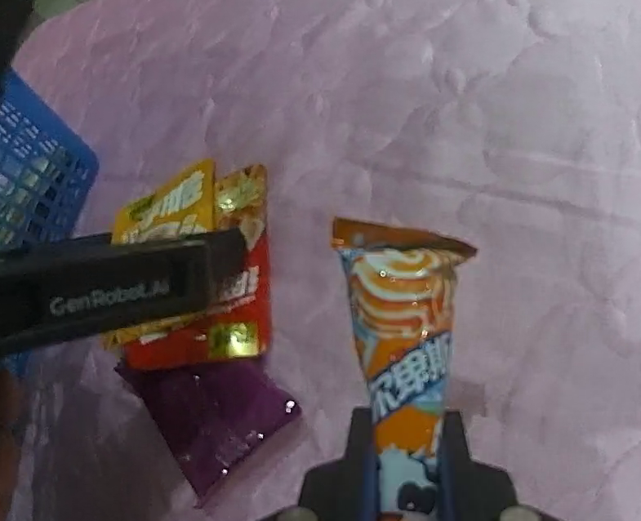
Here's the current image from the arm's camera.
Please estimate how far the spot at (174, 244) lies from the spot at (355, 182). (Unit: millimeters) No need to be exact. 83 mm
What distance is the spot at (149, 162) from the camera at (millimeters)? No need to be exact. 258 mm
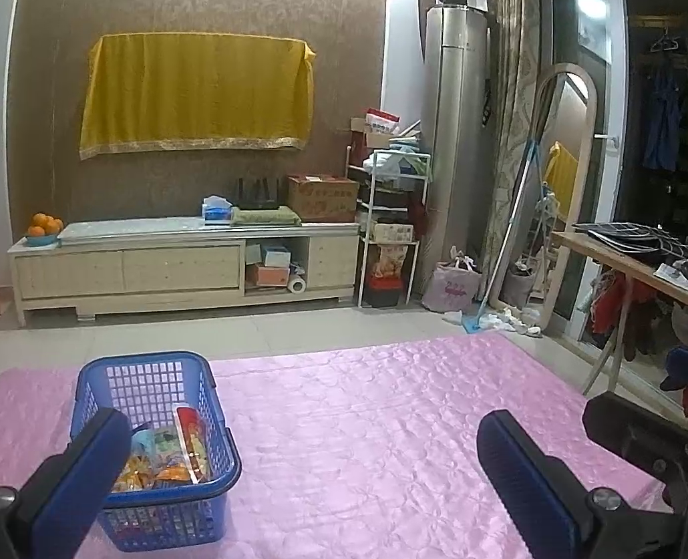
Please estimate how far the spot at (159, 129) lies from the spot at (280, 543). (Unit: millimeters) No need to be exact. 1838 mm
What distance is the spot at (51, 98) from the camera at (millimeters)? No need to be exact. 1477 mm
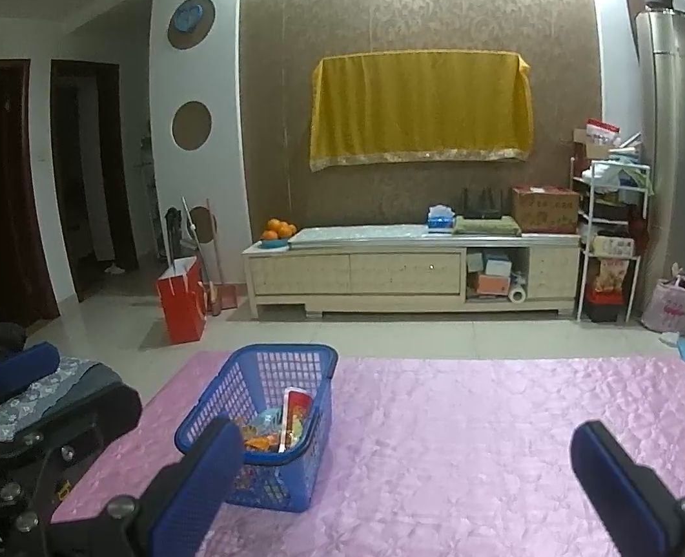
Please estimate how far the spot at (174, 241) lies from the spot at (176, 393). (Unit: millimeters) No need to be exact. 1794 mm
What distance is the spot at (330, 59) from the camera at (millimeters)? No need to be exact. 1862 mm
